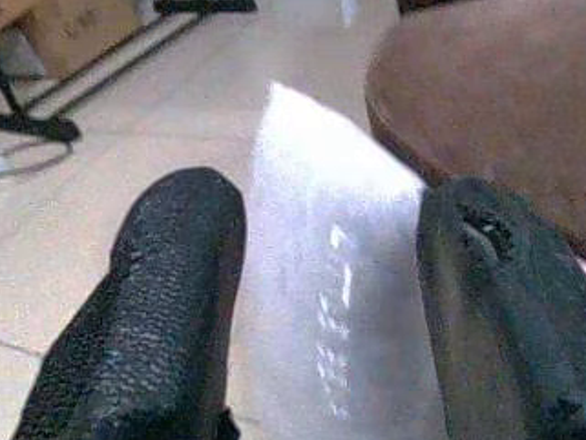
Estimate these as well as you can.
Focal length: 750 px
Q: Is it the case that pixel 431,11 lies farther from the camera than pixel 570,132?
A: yes
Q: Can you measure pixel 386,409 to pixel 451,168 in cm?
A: 18.7 cm
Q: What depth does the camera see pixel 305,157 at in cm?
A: 57.5 cm
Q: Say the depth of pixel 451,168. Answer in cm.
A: 56.8 cm
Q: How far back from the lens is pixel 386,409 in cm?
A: 56.8 cm
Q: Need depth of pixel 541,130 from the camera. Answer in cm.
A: 52.1 cm
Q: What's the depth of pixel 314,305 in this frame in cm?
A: 55.1 cm
